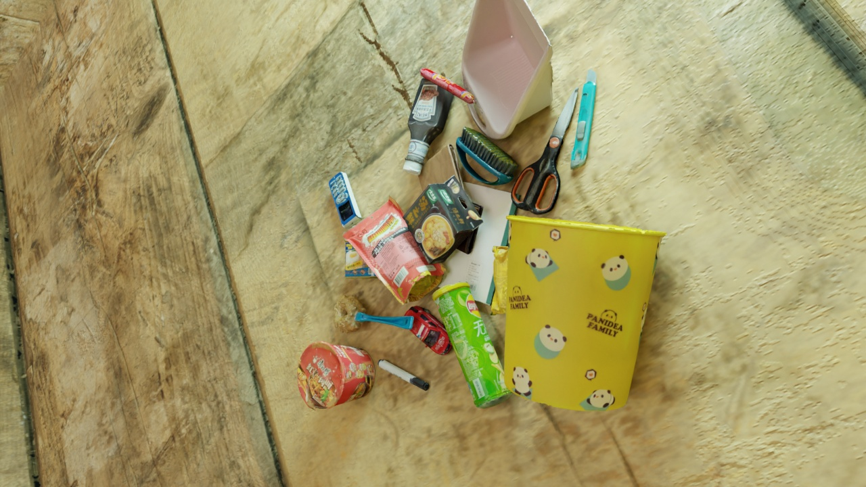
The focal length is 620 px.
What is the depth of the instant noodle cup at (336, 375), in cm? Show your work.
Opposite edges: (296, 375), (375, 375)
True span ≈ 16.1 cm
Span in pixels = 375 − 296 = 79 px
Distance = focal length × true span ÷ span in pixels = 620 × 16.1 ÷ 79 = 126.4 cm
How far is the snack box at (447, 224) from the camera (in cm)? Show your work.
Opposite edges: (423, 190), (460, 245)
True span ≈ 12.3 cm
Span in pixels = √((460 − 423)² + (245 − 190)²) = 66 px
Distance = focal length × true span ÷ span in pixels = 620 × 12.3 ÷ 66 = 115.5 cm
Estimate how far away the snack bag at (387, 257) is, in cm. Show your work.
Opposite edges: (365, 217), (425, 295)
True span ≈ 19.3 cm
Span in pixels = √((425 − 365)² + (295 − 217)²) = 98 px
Distance = focal length × true span ÷ span in pixels = 620 × 19.3 ÷ 98 = 122.1 cm
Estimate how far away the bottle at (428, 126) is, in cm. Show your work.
Opposite edges: (438, 85), (411, 173)
True span ≈ 18.3 cm
Span in pixels = √((438 − 411)² + (173 − 85)²) = 92 px
Distance = focal length × true span ÷ span in pixels = 620 × 18.3 ÷ 92 = 123.3 cm
